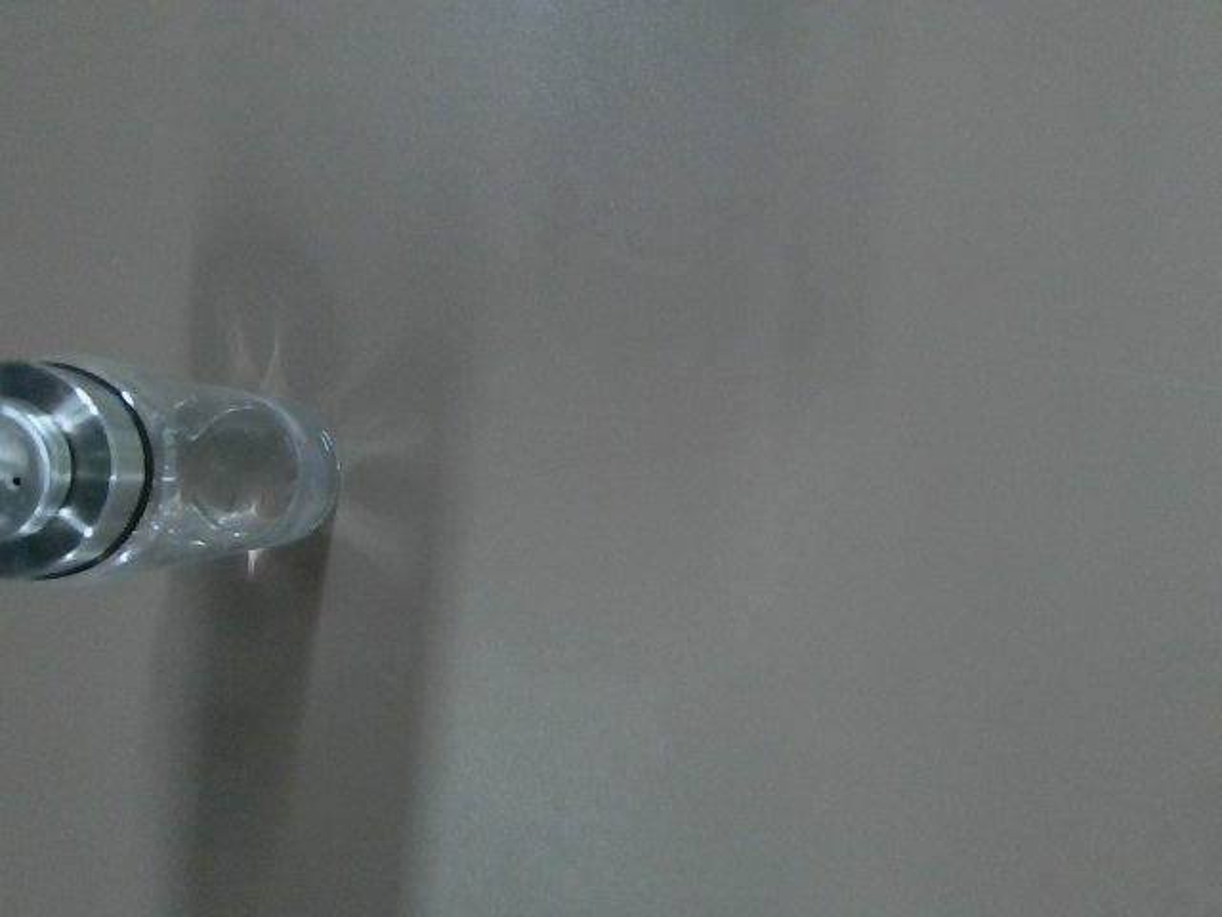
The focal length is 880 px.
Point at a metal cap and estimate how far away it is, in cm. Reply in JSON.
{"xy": [73, 440], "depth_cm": 20.0}
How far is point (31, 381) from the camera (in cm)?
19.9
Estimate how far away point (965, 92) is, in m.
0.38
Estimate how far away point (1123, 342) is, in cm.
37.8
